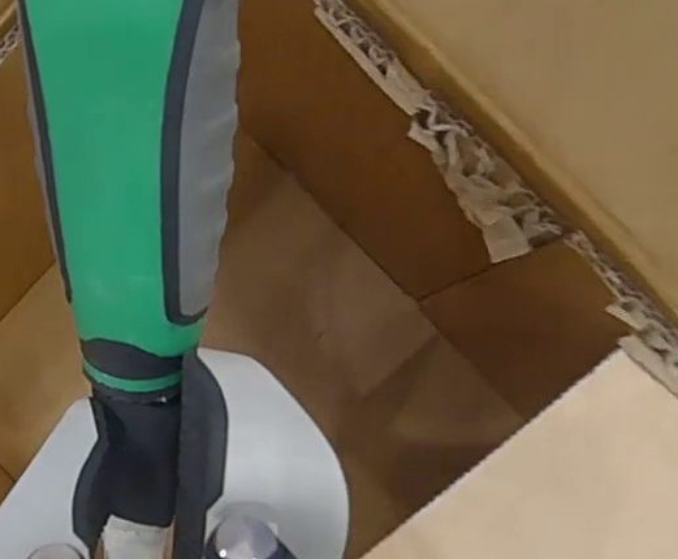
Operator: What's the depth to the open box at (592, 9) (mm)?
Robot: ~176mm.
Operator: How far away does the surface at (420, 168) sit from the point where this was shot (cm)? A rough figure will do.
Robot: ~21cm.
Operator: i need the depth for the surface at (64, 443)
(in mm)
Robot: ~97mm.
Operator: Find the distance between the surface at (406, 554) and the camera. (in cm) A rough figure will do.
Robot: ~18cm.
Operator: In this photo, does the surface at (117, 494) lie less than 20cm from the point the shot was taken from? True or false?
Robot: True.
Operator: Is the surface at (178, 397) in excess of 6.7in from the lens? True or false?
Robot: False.
